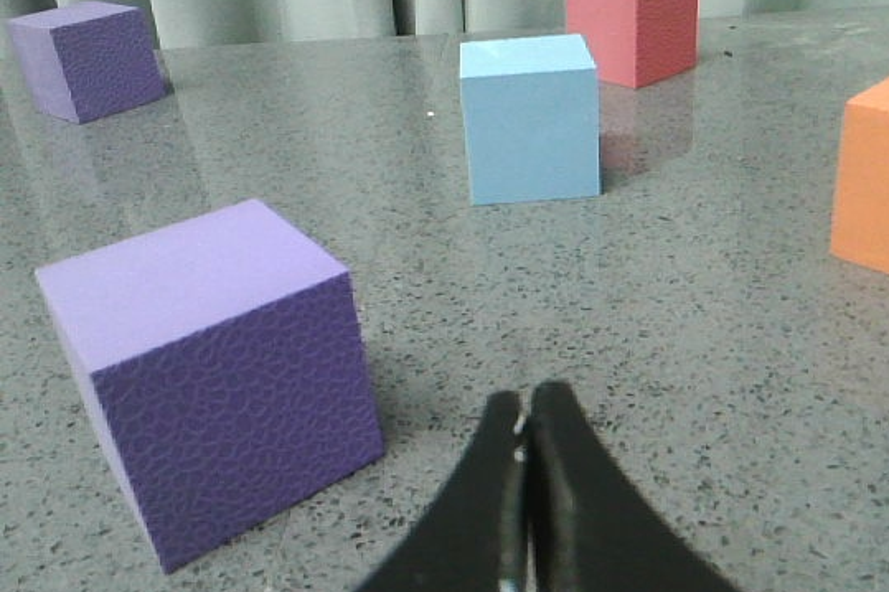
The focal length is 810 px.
the blue block at (530, 88) forward offset from fingertips along the gripper's pointing direction - 10 inches
L/R of the pink cube at (635, 14) w.r.t. gripper - Right
Own-frame vertical end effector shift toward the pink cube at (635, 14) - Up
viewer distance to the pink cube at (635, 14) - 19 inches
